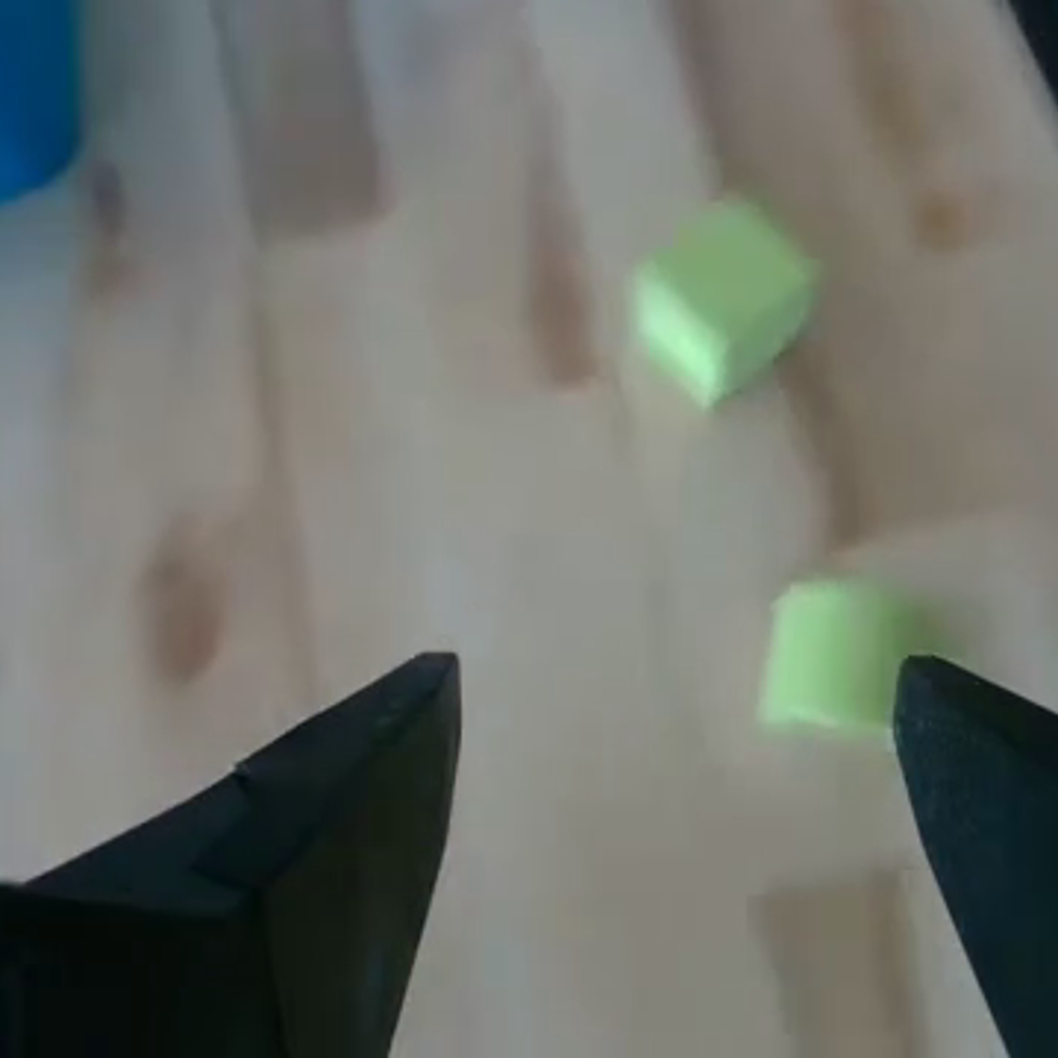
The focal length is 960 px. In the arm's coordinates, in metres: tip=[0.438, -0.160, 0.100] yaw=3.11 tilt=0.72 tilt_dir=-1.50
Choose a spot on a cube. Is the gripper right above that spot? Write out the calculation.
Cube: at (721, 295)
Where the gripper would land: (698, 795)
Error right in the picture ≈ 0.009 m
Error up in the picture ≈ 0.106 m
Picture right, in the arm's axes = (cos(yaw), sin(yaw)) = (cos(3.11), sin(3.11)) = (-1.000, 0.032)
Picture up, in the arm's axes = (-sin(yaw), cos(yaw)) = (-0.032, -1.000)
Move = error right · picture right + error up · picture up = 0.009 · (-1.000, 0.032) + 0.106 · (-0.032, -1.000) = (-0.012, -0.106) m
Goal = tip + move = (0.438, -0.160) + (-0.012, -0.106) = (0.426, -0.266) m
Length of the move = √((-0.012)² + (-0.106)²) = 0.107 m
Lined up (within 0.02 m)? 0.107 ≥ 0.02, so no
